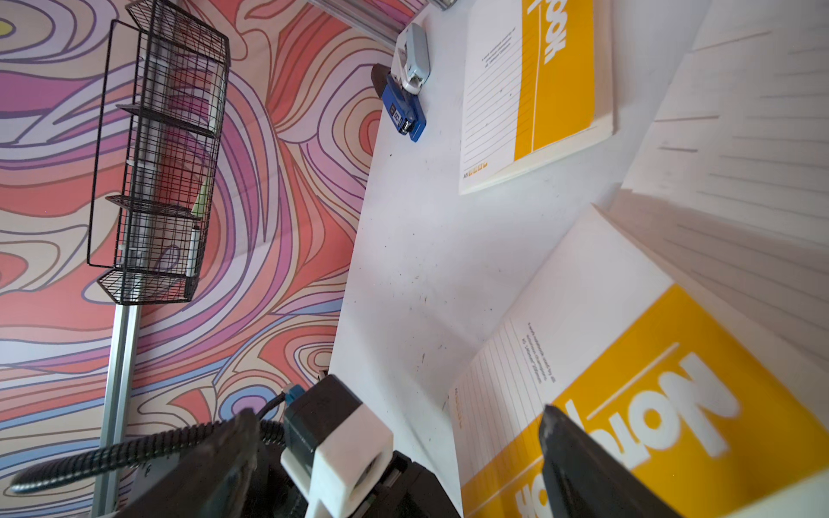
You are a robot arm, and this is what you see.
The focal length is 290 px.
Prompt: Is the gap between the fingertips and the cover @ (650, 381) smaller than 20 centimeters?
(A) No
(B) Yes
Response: (B) Yes

